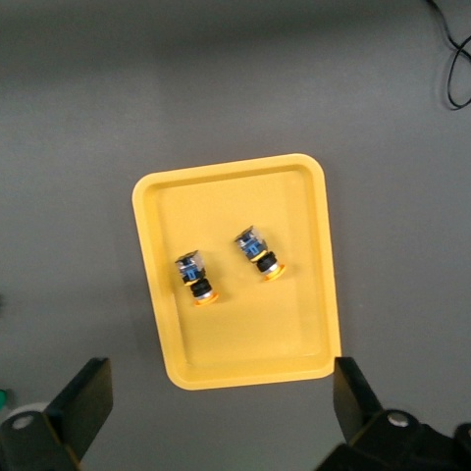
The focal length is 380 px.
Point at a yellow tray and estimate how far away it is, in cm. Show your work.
Location: (267, 331)
Edges: (225, 164), (253, 384)
Span in pixels = √((253 - 225)² + (384 - 164)²) = 222 px
Actual span ≈ 33.3 cm
Depth = focal length × actual span / span in pixels = 380 × 33.3 / 222 = 57.0 cm
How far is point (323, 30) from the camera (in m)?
0.495
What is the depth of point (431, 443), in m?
0.100
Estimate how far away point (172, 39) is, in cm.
50.8
